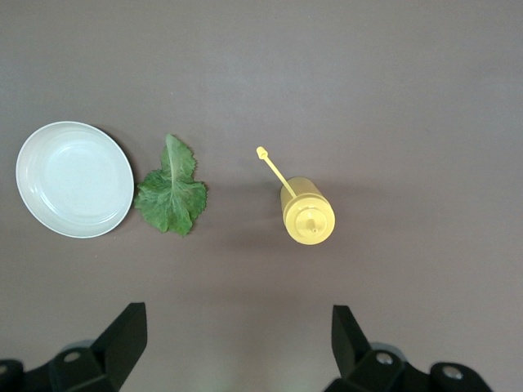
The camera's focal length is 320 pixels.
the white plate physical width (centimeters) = 20.0
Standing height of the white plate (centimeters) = 2.1
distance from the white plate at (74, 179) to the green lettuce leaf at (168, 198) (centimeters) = 17.2
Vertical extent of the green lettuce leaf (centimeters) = 2.9
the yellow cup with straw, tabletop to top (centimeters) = 17.3
